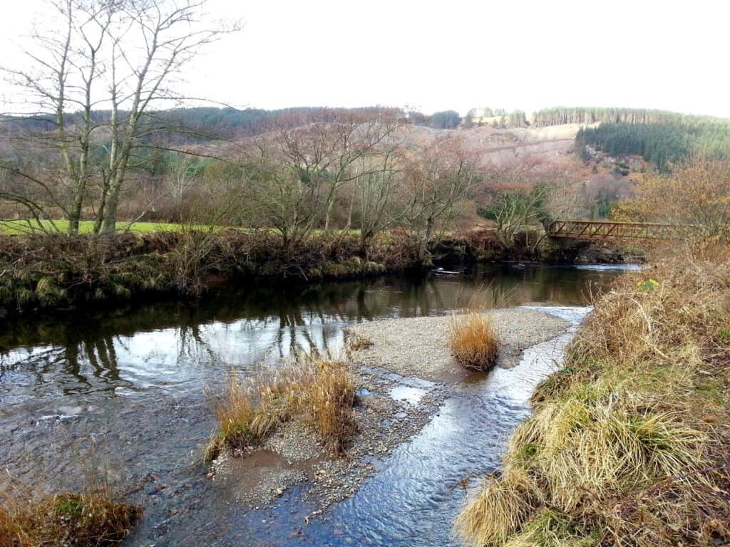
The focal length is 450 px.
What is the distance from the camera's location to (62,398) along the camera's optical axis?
8000mm

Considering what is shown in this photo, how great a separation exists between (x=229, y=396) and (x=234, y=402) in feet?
2.53

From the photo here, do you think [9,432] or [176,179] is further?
[176,179]

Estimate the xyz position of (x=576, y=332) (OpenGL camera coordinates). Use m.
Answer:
(5.32, -1.50, -11.23)

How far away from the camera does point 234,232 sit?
20922mm

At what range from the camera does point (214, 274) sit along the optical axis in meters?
20.2

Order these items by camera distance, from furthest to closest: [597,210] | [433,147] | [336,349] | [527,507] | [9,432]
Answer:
[597,210], [433,147], [336,349], [9,432], [527,507]

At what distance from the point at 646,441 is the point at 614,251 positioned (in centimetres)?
3839

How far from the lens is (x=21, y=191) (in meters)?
15.3

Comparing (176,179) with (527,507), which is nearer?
(527,507)

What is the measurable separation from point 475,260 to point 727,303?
90.4 feet

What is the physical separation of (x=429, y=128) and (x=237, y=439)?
99.3ft

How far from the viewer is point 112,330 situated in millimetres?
13016

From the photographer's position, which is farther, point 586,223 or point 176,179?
point 586,223

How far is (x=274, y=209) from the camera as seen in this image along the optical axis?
21.5 meters

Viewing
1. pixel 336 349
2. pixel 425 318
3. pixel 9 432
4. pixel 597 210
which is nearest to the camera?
pixel 9 432

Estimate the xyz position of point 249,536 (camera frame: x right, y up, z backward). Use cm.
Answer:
(-122, -277, -469)

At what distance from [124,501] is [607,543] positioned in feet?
16.5

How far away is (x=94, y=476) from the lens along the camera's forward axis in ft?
16.7

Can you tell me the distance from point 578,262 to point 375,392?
1309 inches

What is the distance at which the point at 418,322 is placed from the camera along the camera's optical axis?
14531 mm

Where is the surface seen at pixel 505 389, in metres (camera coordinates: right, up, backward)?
(2.78, -2.32, -8.86)

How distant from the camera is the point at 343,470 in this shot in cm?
592
